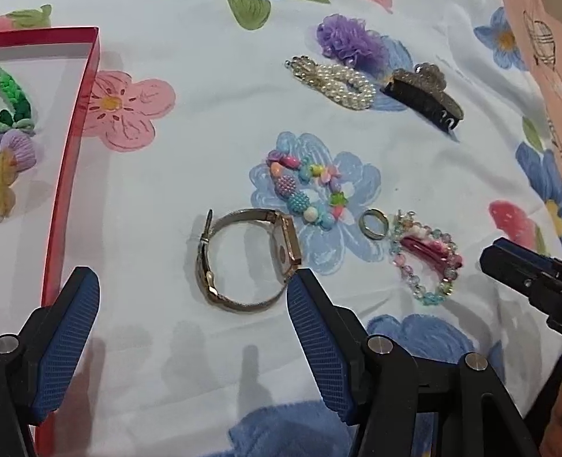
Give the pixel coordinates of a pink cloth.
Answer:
(556,47)

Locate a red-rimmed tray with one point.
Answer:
[71, 156]

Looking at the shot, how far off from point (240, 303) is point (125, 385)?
74 millimetres

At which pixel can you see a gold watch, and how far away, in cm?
(246, 259), 20.7 cm

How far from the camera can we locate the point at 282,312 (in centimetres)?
19.9

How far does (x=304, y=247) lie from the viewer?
227 mm

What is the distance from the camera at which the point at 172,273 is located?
0.609 feet

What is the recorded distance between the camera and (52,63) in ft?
0.703

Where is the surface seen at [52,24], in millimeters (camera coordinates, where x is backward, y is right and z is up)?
(-218, -187, 173)

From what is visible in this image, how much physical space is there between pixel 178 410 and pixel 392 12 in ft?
1.937

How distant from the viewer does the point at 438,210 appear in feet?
0.950

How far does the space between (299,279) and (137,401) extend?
0.105m

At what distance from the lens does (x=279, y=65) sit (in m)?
0.298

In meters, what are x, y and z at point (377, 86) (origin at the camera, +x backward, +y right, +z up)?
(-0.351, 0.110, 0.146)

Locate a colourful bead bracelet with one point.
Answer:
(304, 187)

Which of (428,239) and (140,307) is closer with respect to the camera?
(140,307)

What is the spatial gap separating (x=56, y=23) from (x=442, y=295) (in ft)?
1.249

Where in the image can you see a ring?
(373, 221)

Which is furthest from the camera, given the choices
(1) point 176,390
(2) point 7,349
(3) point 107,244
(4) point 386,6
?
(4) point 386,6

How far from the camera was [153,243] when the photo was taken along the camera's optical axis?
0.621 feet

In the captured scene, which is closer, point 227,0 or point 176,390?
point 176,390

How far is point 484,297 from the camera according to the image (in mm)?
254
